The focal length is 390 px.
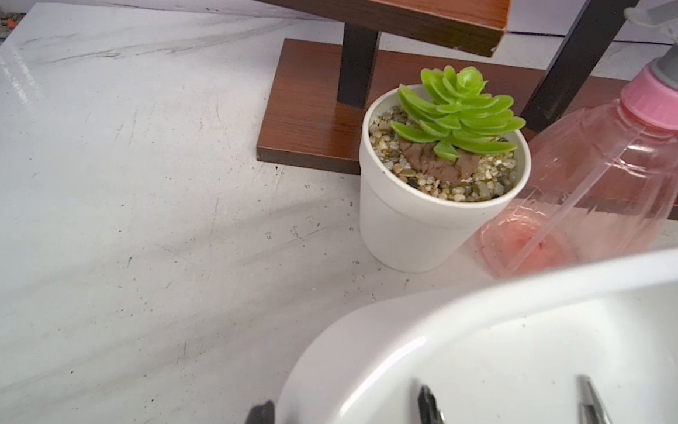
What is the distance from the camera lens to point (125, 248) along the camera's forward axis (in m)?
0.26

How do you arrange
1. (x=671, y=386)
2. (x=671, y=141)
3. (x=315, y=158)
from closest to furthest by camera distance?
(x=671, y=386) < (x=671, y=141) < (x=315, y=158)

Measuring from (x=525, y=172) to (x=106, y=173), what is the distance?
11.64 inches

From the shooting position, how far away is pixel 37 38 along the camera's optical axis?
0.38 metres

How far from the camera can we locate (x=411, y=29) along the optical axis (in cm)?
20.2

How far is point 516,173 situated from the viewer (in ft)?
0.76

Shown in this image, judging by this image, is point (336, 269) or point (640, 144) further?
point (336, 269)

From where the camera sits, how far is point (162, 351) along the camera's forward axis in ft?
0.75

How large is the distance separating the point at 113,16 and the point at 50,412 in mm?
394

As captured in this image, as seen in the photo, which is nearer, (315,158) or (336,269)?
(336,269)

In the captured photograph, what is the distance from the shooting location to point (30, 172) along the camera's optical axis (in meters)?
0.29

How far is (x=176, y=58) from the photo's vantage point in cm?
38.8

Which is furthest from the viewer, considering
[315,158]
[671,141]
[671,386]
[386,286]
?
[315,158]

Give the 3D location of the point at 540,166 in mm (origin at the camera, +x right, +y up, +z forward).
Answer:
(116, 25, 246)

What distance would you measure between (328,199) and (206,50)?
0.726 feet

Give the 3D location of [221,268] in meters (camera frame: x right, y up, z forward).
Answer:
(-0.082, -0.036, 0.264)

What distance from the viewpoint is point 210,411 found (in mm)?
214

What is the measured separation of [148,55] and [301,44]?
0.525ft

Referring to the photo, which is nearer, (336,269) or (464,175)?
(464,175)

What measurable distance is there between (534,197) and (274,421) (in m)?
0.22

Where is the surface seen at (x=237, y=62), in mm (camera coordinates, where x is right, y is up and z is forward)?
(-107, 145, 396)

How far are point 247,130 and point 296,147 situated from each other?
0.06 meters

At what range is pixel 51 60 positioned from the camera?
0.36 m
